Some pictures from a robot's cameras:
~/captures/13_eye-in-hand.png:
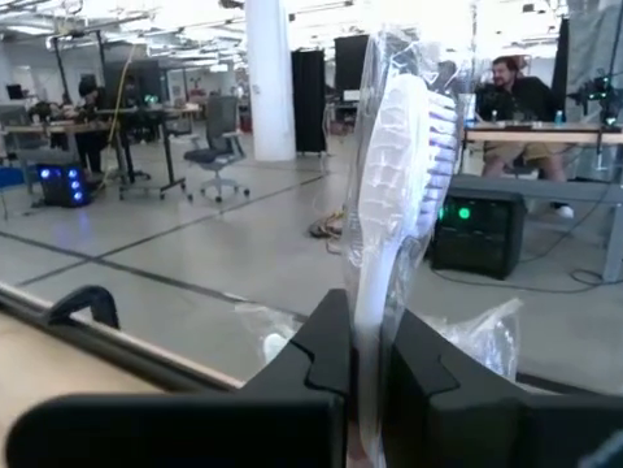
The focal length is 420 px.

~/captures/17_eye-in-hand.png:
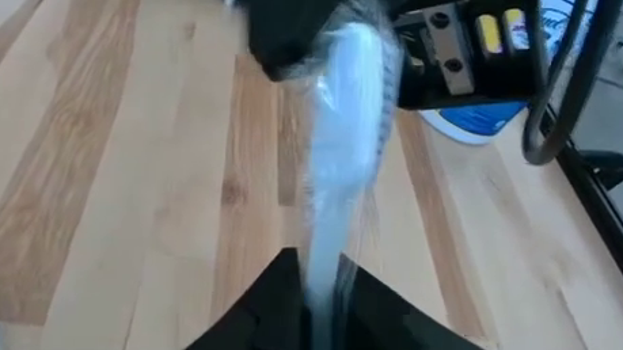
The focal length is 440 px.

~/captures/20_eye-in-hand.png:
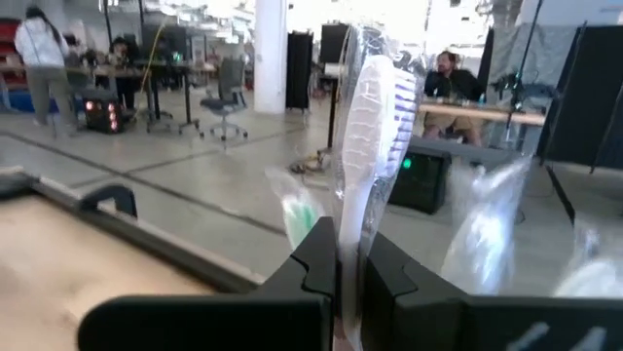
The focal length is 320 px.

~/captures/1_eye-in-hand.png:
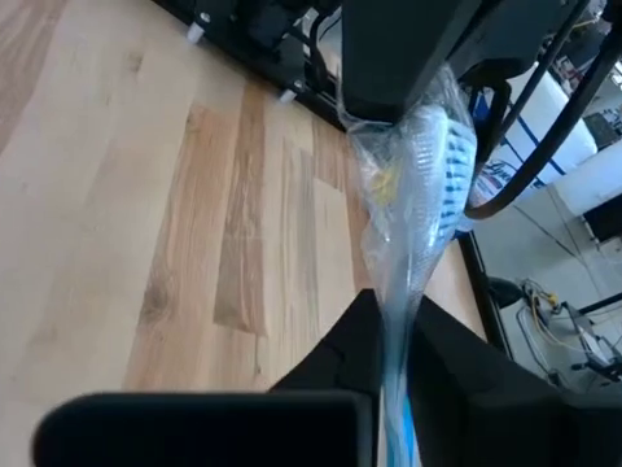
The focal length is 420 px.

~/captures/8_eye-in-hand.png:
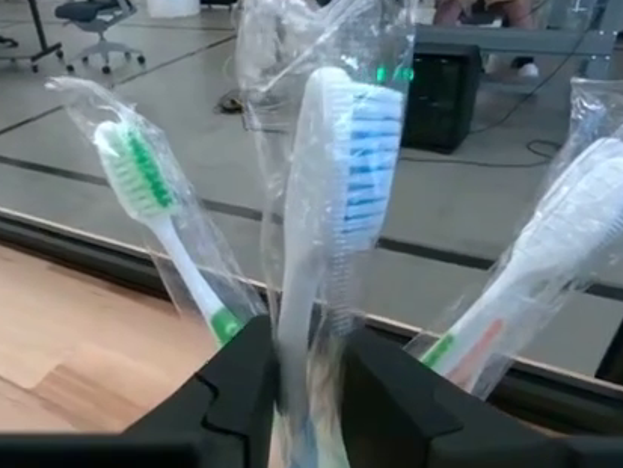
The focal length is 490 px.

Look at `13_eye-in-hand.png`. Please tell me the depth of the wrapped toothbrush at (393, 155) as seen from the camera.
8 centimeters
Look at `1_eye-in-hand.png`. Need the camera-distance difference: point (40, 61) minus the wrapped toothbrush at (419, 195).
20 centimeters
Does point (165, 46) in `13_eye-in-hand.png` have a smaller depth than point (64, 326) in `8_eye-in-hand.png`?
No
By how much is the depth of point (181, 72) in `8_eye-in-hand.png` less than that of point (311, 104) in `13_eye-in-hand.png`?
237 centimeters
